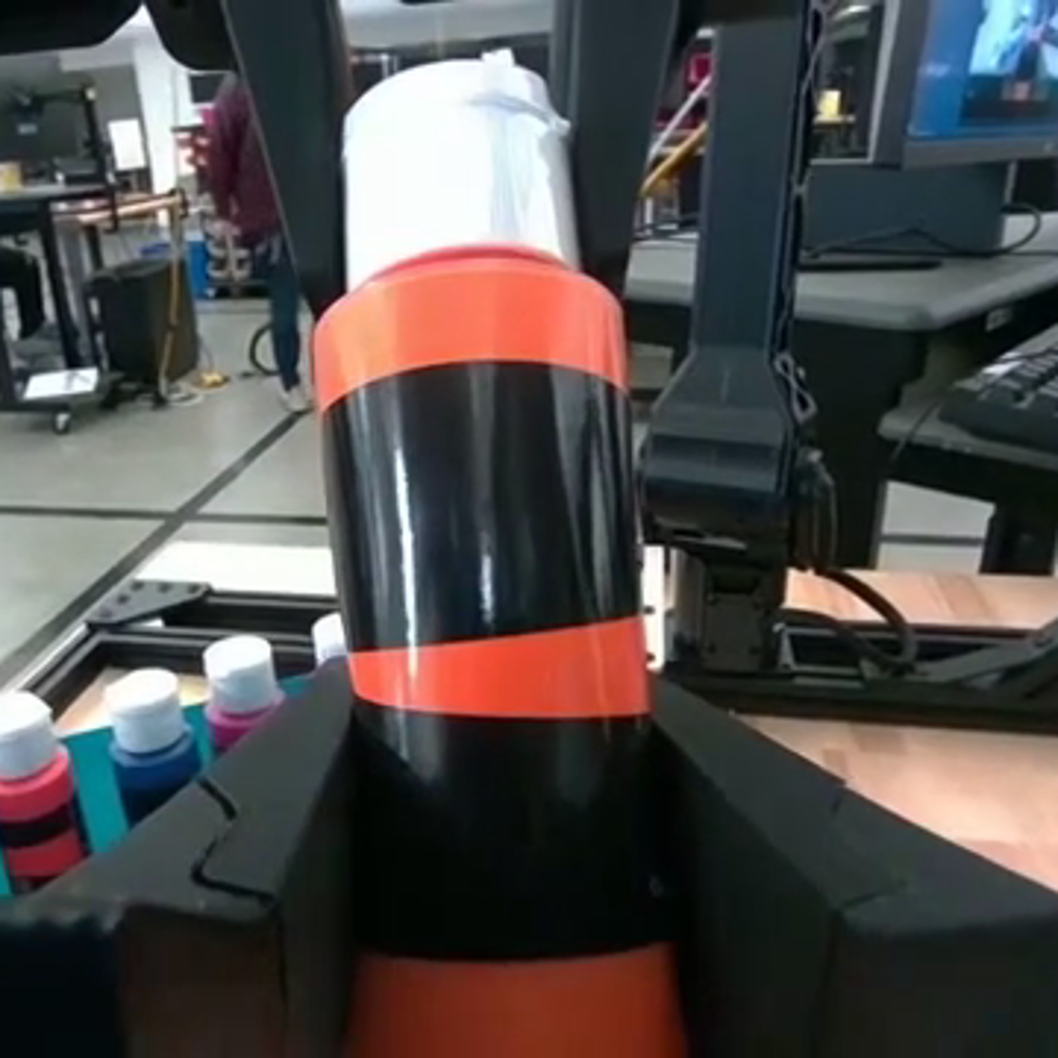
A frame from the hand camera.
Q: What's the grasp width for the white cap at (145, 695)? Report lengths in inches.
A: 1.1 inches.
